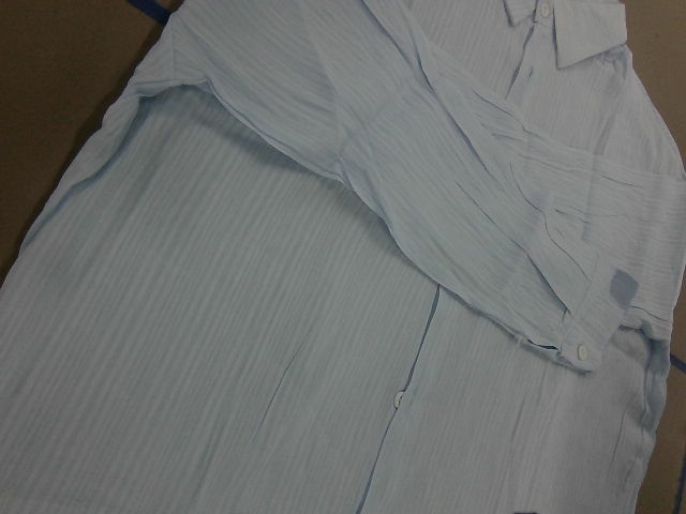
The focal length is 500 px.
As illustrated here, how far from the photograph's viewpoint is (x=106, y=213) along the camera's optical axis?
263mm

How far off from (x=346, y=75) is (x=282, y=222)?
0.370 ft

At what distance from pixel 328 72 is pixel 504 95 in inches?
6.80

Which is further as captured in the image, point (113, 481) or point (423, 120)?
point (423, 120)

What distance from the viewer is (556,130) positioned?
453 millimetres

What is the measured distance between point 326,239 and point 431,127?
0.407 feet

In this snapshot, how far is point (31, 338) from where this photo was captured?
244 mm

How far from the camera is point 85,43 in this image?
266 mm

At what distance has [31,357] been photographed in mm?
244

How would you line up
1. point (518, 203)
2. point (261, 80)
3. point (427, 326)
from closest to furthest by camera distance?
point (261, 80) < point (427, 326) < point (518, 203)

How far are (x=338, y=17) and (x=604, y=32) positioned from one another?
29.7 cm

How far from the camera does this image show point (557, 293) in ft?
1.414

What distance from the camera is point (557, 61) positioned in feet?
1.501

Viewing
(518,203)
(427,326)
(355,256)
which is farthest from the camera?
(518,203)

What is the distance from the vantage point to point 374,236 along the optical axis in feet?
1.137

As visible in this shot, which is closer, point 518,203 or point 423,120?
point 423,120

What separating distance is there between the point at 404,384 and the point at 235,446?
0.124 metres

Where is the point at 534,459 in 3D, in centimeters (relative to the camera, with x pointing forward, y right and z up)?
(41.0, 15.7, -16.5)

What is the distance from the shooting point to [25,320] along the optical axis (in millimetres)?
243

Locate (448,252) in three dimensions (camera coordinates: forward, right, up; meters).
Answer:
(0.375, 0.079, 0.006)

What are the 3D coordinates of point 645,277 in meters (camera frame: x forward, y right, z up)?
(0.498, 0.302, -0.018)

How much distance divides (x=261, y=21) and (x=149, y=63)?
3.17 inches

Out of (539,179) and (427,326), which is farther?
(539,179)
